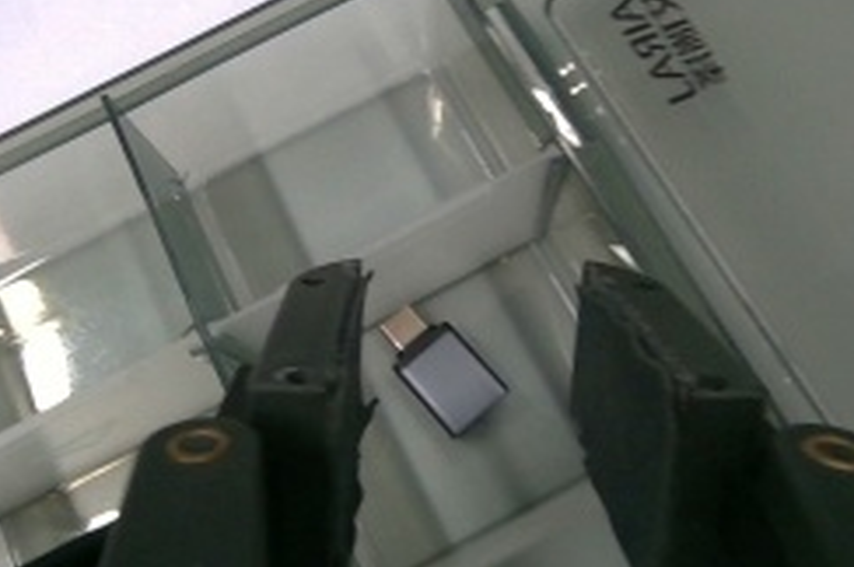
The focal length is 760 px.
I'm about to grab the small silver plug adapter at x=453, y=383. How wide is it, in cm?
approx. 1.5 centimetres
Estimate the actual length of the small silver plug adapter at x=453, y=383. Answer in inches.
approx. 1.0 inches
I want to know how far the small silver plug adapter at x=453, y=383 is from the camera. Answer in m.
approx. 0.146 metres
